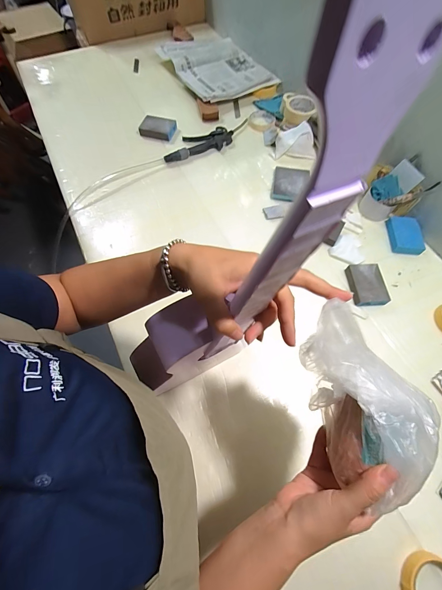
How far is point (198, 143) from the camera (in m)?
0.83
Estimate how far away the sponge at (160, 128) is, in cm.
88.3
